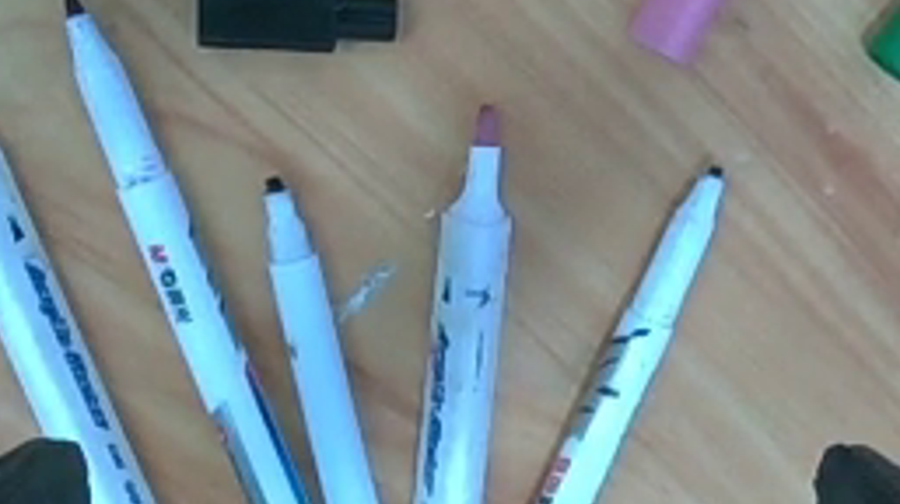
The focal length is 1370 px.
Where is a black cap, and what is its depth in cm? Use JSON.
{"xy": [246, 8], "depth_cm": 22.4}
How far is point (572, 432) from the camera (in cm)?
26.4
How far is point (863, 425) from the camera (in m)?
0.280
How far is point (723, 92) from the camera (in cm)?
25.5
